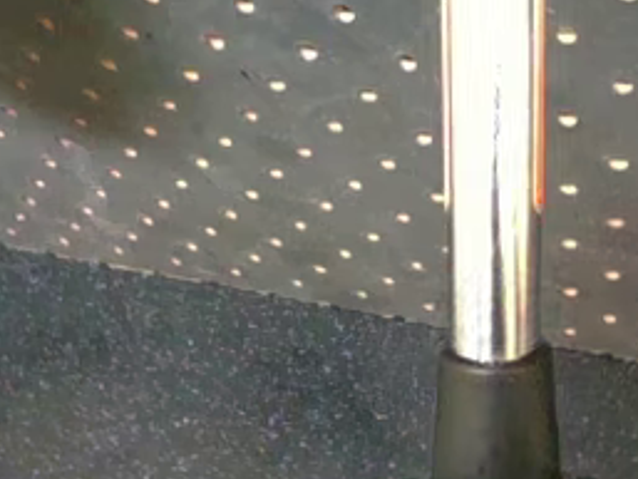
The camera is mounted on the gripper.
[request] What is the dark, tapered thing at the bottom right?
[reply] It looks like a dark sleeve or tip fitted over the end of a shiny metal rod.
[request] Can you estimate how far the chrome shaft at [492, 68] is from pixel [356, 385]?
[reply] My estimate is 23.1 centimetres.
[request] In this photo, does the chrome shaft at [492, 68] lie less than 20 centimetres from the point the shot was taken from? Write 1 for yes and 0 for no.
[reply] 1
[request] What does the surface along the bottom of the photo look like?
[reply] It is a dark grey surface with fine, lighter speckles.
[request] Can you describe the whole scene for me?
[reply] A shiny metal rod with a dark sleeve at its lower end stands on the right side of the view. Behind it is a grey panel covered in rows of small holes. The lower part of the photo shows a dark, speckled surface.
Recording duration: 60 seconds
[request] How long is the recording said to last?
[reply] 60 seconds
